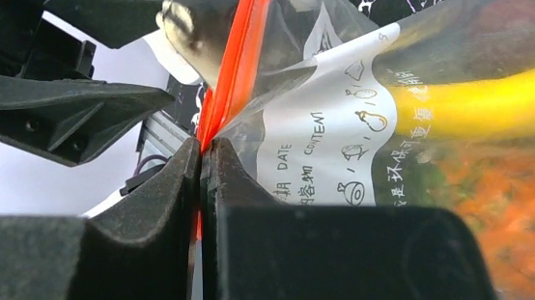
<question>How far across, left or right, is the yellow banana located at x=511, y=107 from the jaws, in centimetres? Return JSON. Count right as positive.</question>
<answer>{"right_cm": 17.0}</answer>
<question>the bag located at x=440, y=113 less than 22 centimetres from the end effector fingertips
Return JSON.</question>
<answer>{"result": true}</answer>
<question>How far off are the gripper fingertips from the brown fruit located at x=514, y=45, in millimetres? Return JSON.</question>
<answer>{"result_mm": 209}</answer>
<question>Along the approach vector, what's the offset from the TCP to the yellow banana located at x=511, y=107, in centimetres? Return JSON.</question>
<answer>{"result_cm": 6.0}</answer>
